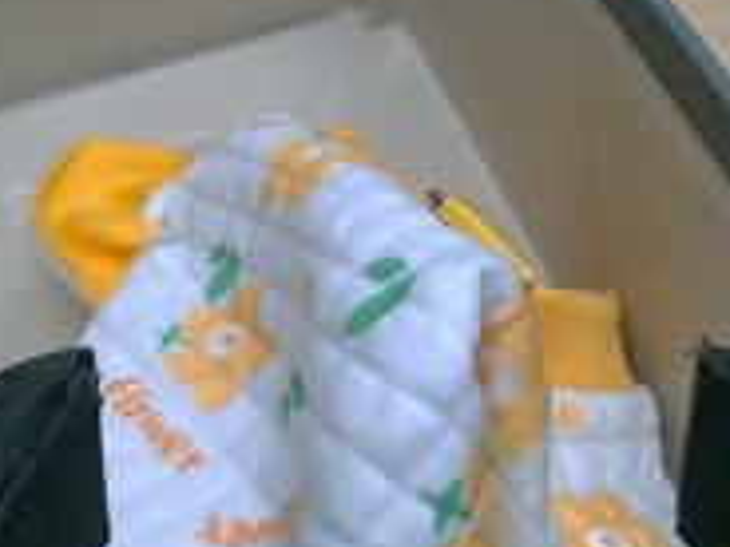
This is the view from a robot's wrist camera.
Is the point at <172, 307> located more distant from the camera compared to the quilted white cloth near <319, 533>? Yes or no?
yes

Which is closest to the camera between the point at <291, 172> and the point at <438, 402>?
the point at <438, 402>

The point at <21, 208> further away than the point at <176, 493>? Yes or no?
yes

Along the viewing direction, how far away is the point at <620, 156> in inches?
8.1 in

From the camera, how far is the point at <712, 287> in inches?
7.3 in

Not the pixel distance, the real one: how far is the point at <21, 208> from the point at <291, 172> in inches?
4.5 in

